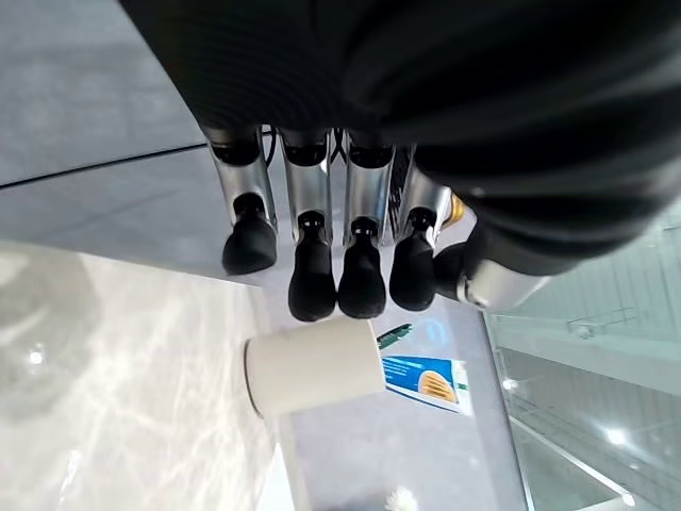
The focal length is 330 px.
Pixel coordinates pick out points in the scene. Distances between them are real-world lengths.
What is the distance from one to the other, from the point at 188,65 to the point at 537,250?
0.087m

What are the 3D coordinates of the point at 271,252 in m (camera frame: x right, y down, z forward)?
(-0.031, -0.009, 0.133)

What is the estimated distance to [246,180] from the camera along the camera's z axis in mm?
126

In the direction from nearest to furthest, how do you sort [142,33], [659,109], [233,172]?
1. [659,109]
2. [142,33]
3. [233,172]

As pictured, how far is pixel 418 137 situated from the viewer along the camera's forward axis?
0.062 m

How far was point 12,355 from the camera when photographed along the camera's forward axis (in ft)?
0.236

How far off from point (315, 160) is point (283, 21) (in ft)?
0.245

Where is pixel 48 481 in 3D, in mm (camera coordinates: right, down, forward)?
(-68, 47, 74)

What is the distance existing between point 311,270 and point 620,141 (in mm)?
102

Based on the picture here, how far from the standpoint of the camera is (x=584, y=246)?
2.85 inches

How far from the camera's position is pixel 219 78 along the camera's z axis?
0.226 feet

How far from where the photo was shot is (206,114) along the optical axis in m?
0.082

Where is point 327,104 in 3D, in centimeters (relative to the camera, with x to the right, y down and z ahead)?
(-0.4, -3.4, 6.7)

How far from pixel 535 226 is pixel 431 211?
6.7 centimetres

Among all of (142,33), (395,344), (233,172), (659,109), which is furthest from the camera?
(395,344)

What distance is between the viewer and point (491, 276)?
0.102m

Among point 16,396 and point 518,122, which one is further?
point 16,396

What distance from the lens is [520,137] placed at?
0.053 m

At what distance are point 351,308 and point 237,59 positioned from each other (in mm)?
88

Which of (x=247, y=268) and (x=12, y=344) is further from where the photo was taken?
(x=247, y=268)

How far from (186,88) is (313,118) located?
1.18 inches

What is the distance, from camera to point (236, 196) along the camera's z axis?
0.132m

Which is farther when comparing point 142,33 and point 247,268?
point 247,268
